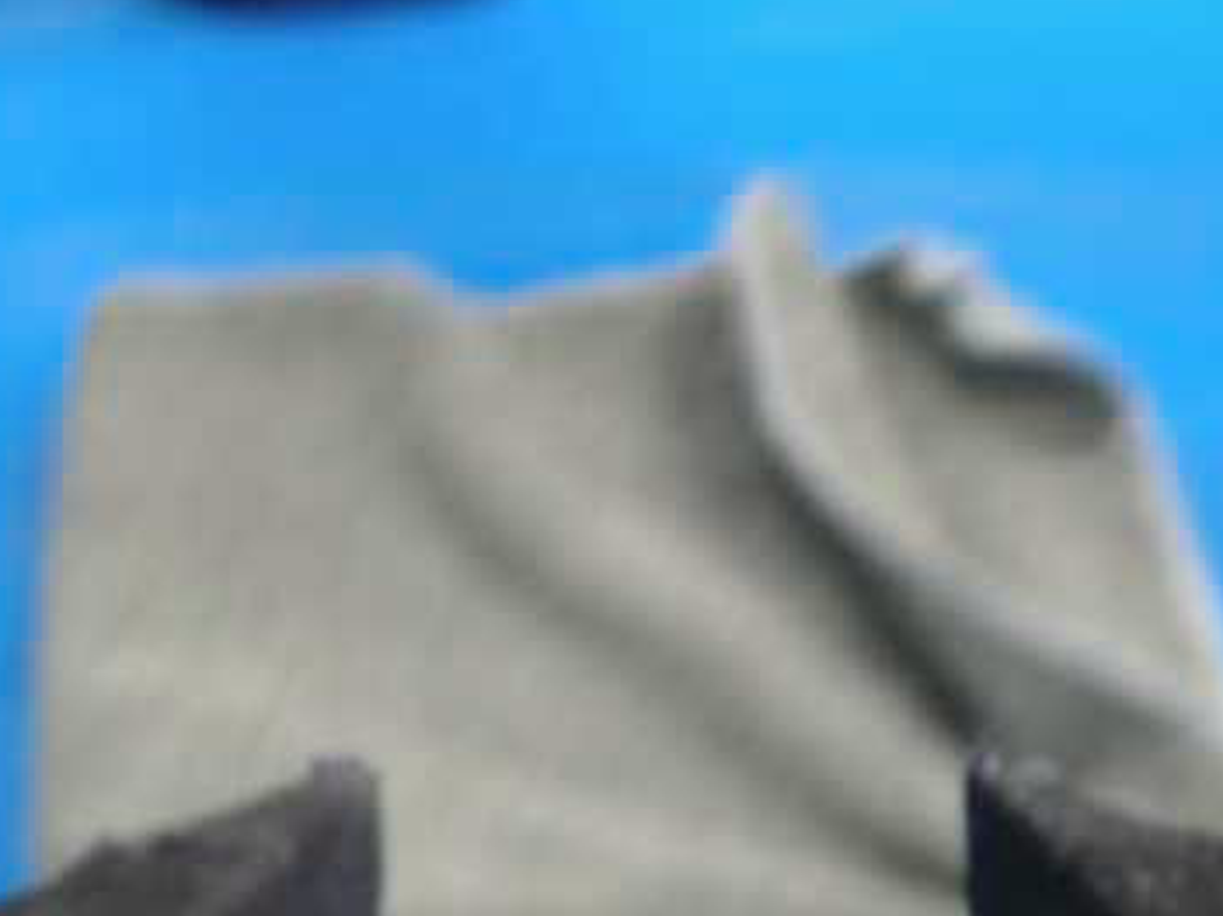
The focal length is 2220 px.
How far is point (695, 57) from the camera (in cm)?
66.5
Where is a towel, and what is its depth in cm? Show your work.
Position in the image: (608, 614)
Endpoints: (35, 741), (1202, 560)
Apparent span = sqrt((1202 - 35)^2 + (741 - 560)^2) = 1181 px
Actual span ≈ 24.2 cm
Distance = focal length * actual span / apparent span = 2220 * 24.2 / 1181 = 45.5 cm
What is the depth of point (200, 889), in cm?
11.7
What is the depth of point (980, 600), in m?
0.425
